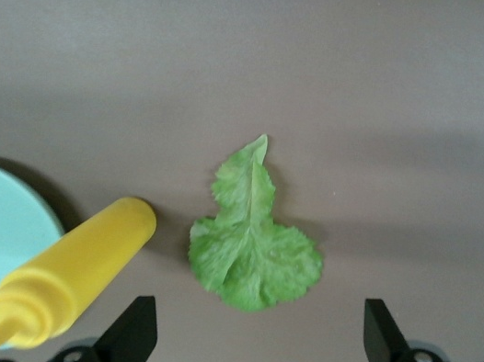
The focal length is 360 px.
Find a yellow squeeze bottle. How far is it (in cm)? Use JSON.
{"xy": [38, 301], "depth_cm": 19.6}
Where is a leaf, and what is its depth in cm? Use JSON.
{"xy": [257, 262], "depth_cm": 33.3}
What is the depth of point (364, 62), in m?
0.295
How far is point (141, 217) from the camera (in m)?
0.313
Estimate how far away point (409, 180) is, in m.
0.319
